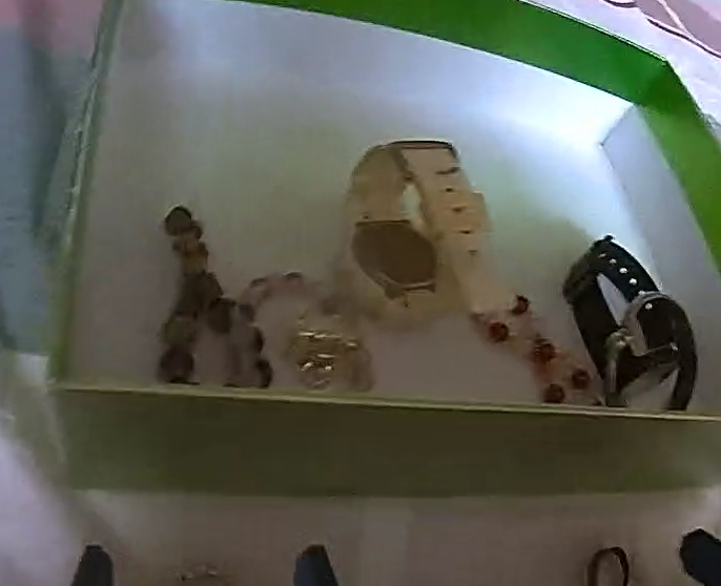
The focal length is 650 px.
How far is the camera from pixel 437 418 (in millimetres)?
144

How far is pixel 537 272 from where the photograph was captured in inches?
11.15

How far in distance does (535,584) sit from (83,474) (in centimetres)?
15.4

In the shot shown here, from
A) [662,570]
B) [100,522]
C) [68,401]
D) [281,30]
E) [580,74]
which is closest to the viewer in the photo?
[68,401]

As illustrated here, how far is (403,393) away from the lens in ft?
0.734

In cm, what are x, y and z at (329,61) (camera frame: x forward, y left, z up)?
(29.7, 1.0, 11.1)

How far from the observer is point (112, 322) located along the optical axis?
0.200 m

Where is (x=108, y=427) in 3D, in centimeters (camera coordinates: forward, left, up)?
(13.1, 5.5, -2.9)

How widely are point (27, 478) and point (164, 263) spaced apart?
8.9 centimetres

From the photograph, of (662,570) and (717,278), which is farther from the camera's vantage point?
(717,278)

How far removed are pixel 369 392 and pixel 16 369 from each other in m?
0.117

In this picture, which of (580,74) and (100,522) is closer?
(100,522)

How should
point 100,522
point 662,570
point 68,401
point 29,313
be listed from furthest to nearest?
point 662,570 → point 29,313 → point 100,522 → point 68,401

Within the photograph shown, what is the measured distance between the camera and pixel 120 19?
24.8 centimetres

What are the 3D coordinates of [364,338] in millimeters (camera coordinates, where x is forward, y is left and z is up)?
(228, -1, -16)

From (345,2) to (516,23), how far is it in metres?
0.084

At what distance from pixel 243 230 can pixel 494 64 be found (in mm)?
163

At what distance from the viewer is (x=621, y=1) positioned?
0.559m

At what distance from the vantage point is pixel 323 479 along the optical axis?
17.8 centimetres

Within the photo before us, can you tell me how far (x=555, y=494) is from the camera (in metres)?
0.224

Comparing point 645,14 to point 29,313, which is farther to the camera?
point 645,14

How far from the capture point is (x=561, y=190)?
0.325 metres

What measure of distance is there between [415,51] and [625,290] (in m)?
0.149
